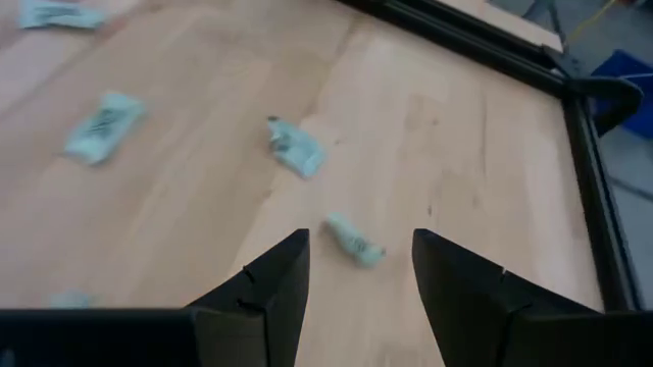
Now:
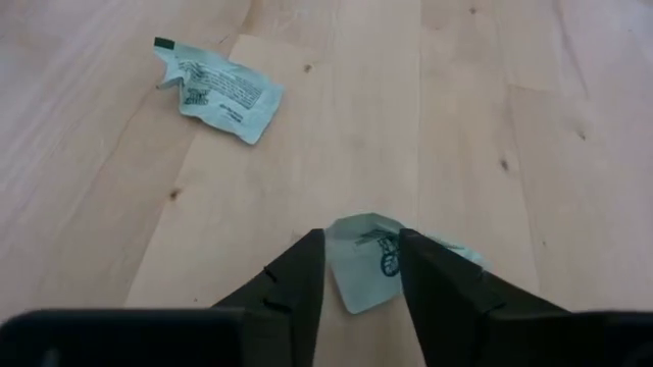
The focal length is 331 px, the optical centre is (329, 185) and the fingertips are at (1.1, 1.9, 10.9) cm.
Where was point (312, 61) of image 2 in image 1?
[339, 140]
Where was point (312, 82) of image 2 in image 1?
[338, 150]
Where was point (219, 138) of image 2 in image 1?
[290, 172]
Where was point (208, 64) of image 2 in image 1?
[292, 132]
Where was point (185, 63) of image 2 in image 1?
[281, 130]
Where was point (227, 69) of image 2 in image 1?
[300, 136]
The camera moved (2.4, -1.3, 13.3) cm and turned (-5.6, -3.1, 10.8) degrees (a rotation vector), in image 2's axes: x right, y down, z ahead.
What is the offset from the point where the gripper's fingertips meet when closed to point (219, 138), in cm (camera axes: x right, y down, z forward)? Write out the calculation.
Match in image 1: (290, 172)
Lens distortion: small
With the camera's turn undone = (290, 172) rotated by (5.6, 3.1, -10.8) degrees = (303, 146)
Parallax in x = 303 − 219 = 84 px
Pixels from centre = 303 − 329 = -26 px
Depth = (focal length × move right − pixels from centre × move ahead) ÷ parallax = (331 × 2.4 − (-26) × 13.3) ÷ 84 = (794.4 − (-345.8)) ÷ 84 = 1140.2 ÷ 84 = 13.6 cm
Right of the camera = (x − centre x) × depth ÷ focal length = (219 − 329) × 13.6 ÷ 331 = -4.5 cm
Down from the camera = (y − centre y) × depth ÷ focal length = (138 − 185) × 13.6 ÷ 331 = -1.9 cm
From the fingertips = (right, down, depth) − fingertips = (-4.5, -1.9, 13.6) − (1.1, 1.9, 10.9) = (-5.6, -3.8, 2.7) cm
Between the fingers? no
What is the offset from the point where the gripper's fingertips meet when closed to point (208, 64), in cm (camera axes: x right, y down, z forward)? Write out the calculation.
Match in image 1: (292, 132)
Lens distortion: small
With the camera's turn undone = (292, 132) rotated by (5.6, 3.1, -10.8) degrees = (297, 105)
Parallax in x = 297 − 208 = 89 px
Pixels from centre = 297 − 329 = -32 px
Depth = (focal length × move right − pixels from centre × move ahead) ÷ parallax = (331 × 2.4 − (-32) × 13.3) ÷ 89 = (794.4 − (-425.6)) ÷ 89 = 1220 ÷ 89 = 13.7 cm
Right of the camera = (x − centre x) × depth ÷ focal length = (208 − 329) × 13.7 ÷ 331 = -5.0 cm
Down from the camera = (y − centre y) × depth ÷ focal length = (64 − 185) × 13.7 ÷ 331 = -5.0 cm
From the fingertips = (right, down, depth) − fingertips = (-5.0, -5.0, 13.7) − (1.1, 1.9, 10.9) = (-6.1, -6.9, 2.8) cm
Between the fingers? no
